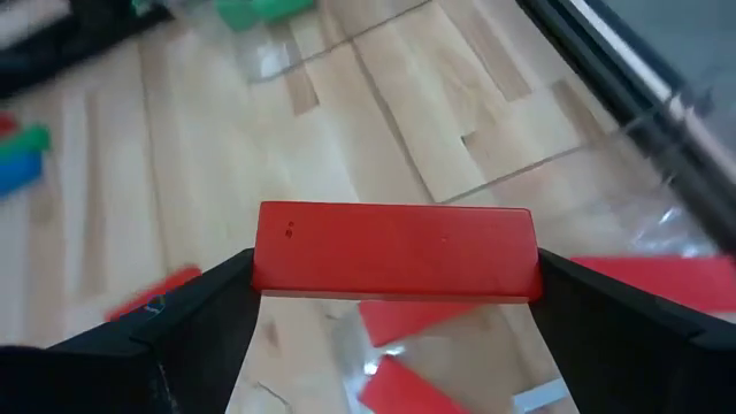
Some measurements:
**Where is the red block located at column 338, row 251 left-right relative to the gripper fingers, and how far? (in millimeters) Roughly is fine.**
left: 18 mm

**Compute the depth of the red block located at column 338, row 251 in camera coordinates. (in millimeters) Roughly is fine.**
96 mm

